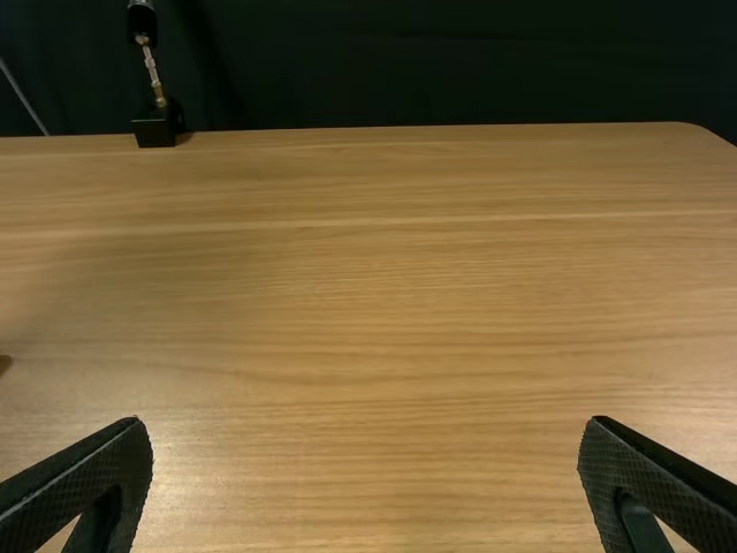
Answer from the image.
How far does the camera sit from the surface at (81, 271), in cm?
36.2

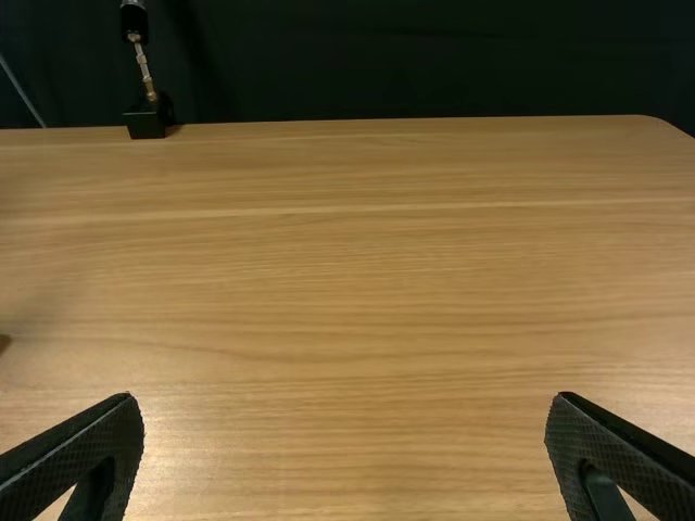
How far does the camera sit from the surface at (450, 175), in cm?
46.6

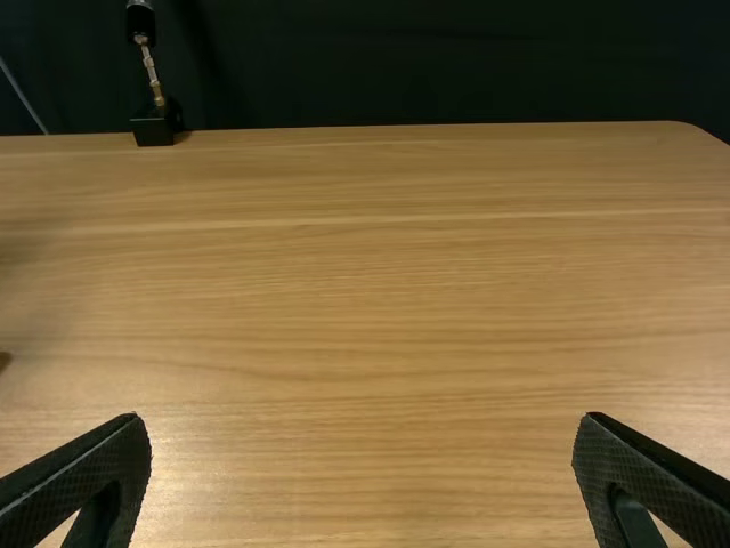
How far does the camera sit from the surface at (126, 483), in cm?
8.7

